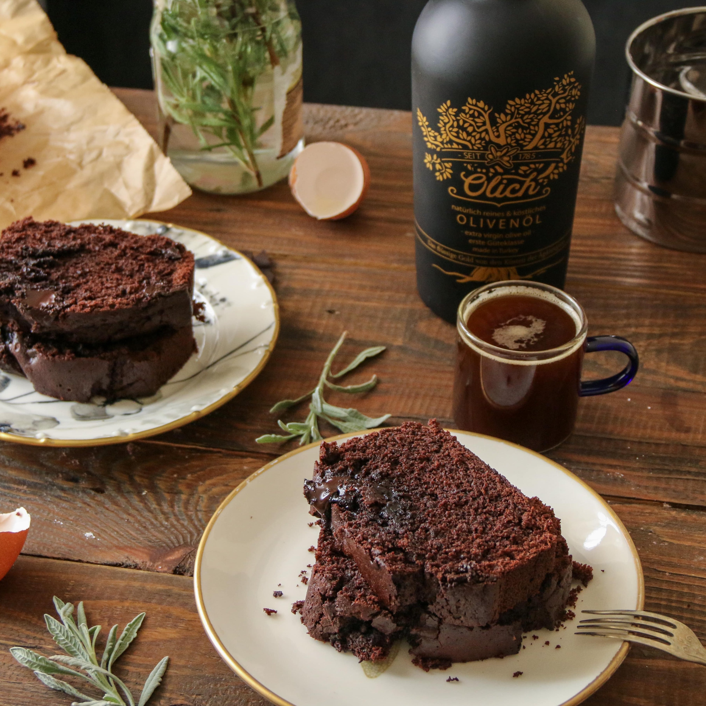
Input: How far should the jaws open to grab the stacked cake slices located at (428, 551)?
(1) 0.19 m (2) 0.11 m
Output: (2) 0.11 m
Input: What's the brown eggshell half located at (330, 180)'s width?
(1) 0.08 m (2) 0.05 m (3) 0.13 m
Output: (2) 0.05 m
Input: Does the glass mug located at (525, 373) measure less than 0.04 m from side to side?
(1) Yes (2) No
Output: (2) No
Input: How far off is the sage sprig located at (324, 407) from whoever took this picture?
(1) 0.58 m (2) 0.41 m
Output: (1) 0.58 m
